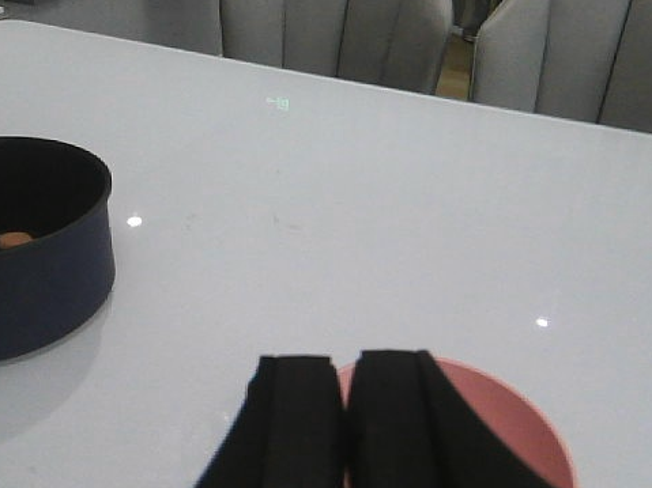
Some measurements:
### Would the spot at pixel <41, 201> be more than 13 inches from the camera in this shot? (yes/no)
yes

### what depth is the spot at pixel <492, 388> at
Use a full sentence.
The spot at pixel <492, 388> is at a depth of 14.2 inches.

### Which one's further back, the spot at pixel <219, 464> or the spot at pixel <365, 112>? Use a full sentence.
Ranking the spot at pixel <219, 464> and the spot at pixel <365, 112> by depth, the farther comes out as the spot at pixel <365, 112>.

### Tell me how far into the scene the spot at pixel <626, 305> sits, measured from the camera. Use a full sentence.
From where the picture was taken, the spot at pixel <626, 305> is about 20.6 inches away.

### Along the camera's optical axis, how much farther is the spot at pixel <573, 86> than the spot at pixel <139, 453>? Use a full sentence.
Behind the spot at pixel <139, 453>, at a greater camera distance, sits the spot at pixel <573, 86>, by 33.9 inches.

